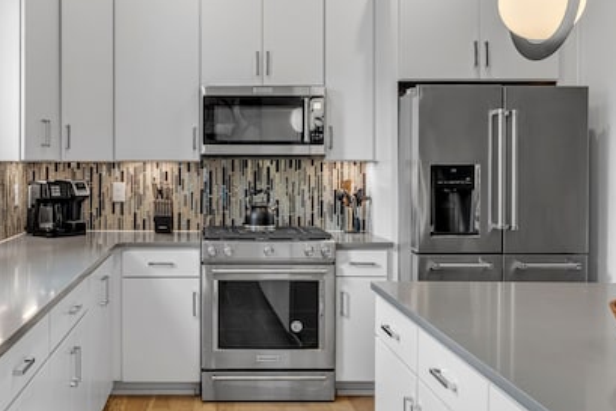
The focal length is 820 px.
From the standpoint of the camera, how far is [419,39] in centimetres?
451

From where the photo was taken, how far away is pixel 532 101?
13.6 feet

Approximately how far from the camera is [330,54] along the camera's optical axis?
4.77 m

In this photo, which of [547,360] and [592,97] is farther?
[592,97]

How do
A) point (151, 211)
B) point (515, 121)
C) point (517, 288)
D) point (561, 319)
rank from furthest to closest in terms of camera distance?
point (151, 211) > point (515, 121) > point (517, 288) > point (561, 319)

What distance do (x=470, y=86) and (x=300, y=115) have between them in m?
1.04

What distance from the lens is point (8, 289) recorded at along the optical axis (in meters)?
2.65

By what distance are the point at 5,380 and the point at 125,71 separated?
3.02m

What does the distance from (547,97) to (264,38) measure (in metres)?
1.63

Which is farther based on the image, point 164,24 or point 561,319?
point 164,24

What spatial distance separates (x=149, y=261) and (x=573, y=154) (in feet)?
7.50

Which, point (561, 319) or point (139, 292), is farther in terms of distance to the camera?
point (139, 292)

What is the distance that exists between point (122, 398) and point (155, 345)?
1.16 feet

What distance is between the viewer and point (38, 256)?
11.9ft

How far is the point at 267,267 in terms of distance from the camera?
14.4 ft

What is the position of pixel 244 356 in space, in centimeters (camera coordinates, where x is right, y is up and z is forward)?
(-35, -82, 442)

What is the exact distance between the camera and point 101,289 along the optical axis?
384 cm

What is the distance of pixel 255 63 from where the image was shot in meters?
4.77

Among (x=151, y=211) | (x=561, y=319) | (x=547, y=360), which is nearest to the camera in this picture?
(x=547, y=360)

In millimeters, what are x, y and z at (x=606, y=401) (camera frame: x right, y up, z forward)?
(507, -334, 1397)

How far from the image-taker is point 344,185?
5046 mm

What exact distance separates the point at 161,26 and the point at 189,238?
1.24 m

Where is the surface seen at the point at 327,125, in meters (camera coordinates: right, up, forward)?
(0.11, 0.46, 4.77)
